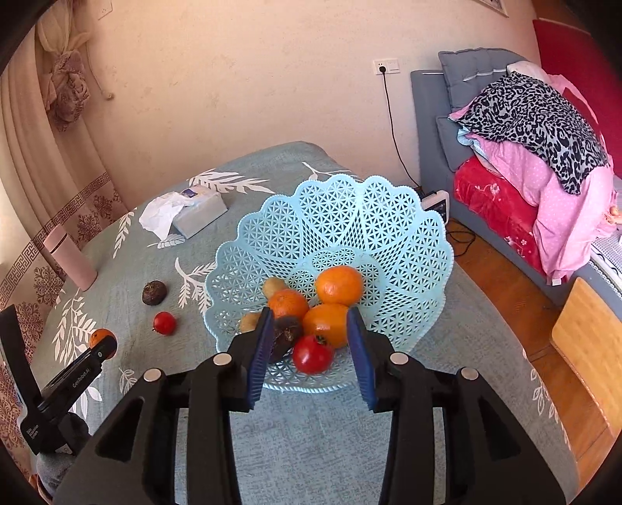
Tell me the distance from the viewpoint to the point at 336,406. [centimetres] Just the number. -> 15.1
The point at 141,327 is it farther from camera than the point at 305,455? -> Yep.
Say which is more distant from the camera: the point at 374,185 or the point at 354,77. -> point at 354,77
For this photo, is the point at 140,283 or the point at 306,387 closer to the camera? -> point at 306,387
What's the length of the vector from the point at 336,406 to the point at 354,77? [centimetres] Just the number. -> 133.4
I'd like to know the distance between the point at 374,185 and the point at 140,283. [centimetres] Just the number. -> 37.5
